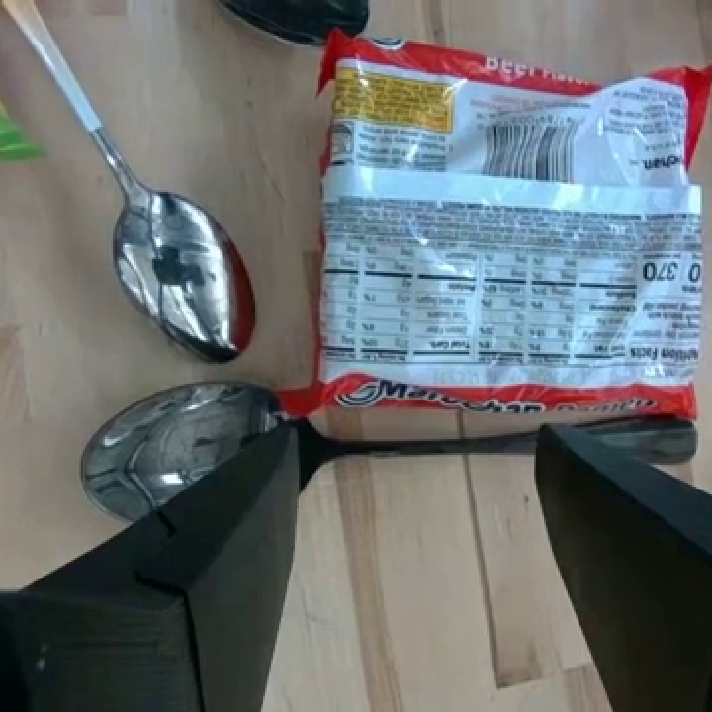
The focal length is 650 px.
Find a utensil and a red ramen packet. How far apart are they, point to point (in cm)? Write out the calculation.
Utensil: pixel (178, 260), depth ≈ 19.0 cm
Red ramen packet: pixel (513, 240), depth ≈ 19.0 cm
Gap across the image ≈ 9.9 cm
Depth gap = 19.0 - 19.0 = 0.0 cm
Straight-line distance = √(gap across the image² + depth gap²) = √(9.9² + 0.0²) = 9.9 cm
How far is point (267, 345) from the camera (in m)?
0.206
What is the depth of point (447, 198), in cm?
18.4
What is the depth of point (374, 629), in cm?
20.9
